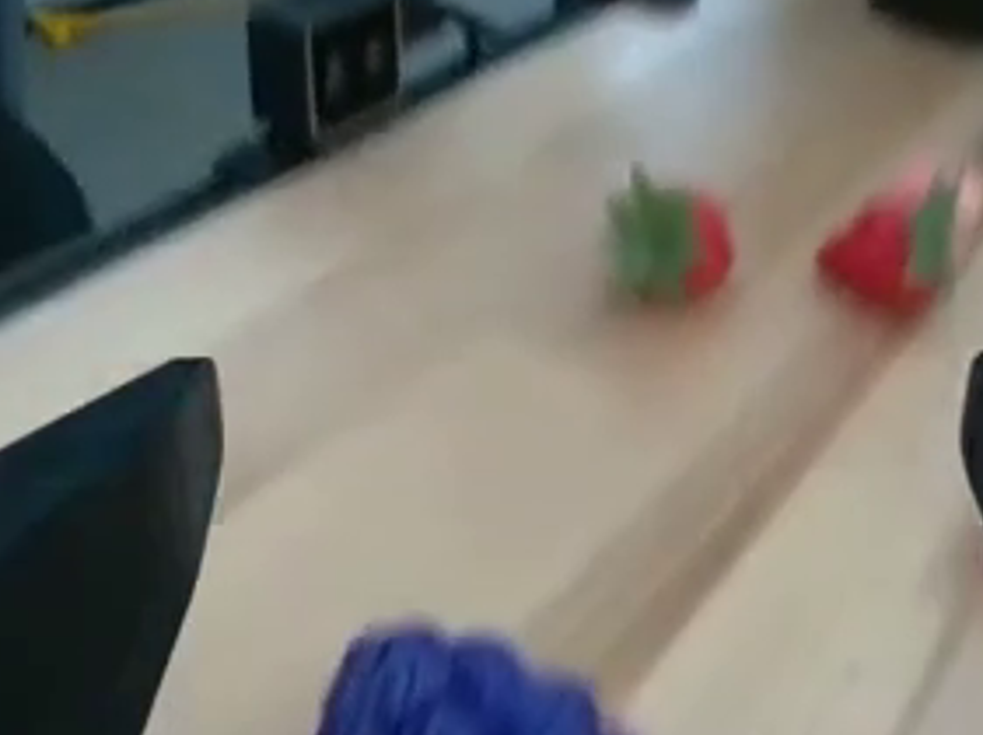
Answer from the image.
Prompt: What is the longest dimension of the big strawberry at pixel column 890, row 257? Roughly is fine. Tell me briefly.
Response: That's around 2 inches.

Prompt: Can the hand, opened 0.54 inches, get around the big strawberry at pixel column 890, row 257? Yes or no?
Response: no

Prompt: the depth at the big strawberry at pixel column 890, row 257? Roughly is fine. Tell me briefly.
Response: The camera is 13 inches from the big strawberry at pixel column 890, row 257.

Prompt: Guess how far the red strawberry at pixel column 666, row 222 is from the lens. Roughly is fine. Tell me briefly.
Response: Around 12 inches.

